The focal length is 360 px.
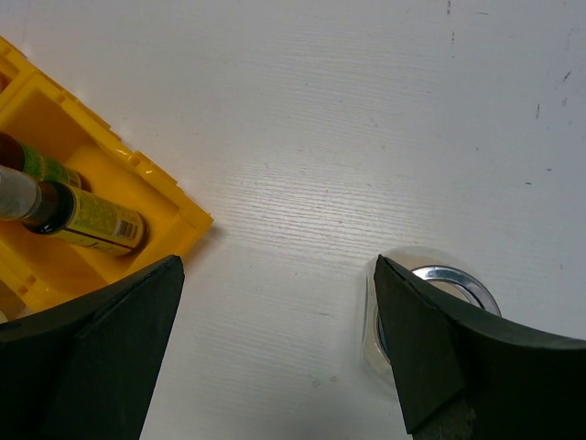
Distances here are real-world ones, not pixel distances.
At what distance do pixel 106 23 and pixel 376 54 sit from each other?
291 mm

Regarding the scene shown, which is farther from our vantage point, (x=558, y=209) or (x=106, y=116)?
(x=106, y=116)

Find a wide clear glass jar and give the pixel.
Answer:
(469,282)

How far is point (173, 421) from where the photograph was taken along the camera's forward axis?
0.985ft

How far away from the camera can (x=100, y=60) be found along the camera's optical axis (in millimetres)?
376

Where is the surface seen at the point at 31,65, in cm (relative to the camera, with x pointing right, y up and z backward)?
(-21.2, 13.0, -28.8)

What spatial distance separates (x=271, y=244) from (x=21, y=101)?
233mm

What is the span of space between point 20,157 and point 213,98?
0.171m

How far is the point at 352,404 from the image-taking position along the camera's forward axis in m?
0.289

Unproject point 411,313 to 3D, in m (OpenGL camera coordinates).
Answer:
(0.034, -0.025, -0.103)

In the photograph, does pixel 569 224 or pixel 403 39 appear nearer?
pixel 569 224

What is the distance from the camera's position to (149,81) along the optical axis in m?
0.365

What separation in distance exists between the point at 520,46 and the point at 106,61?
1.354 ft

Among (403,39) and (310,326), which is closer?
(310,326)

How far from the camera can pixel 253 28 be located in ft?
1.196

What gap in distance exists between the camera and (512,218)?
304mm

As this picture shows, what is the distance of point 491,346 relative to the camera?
62mm

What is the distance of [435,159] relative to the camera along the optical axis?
320mm
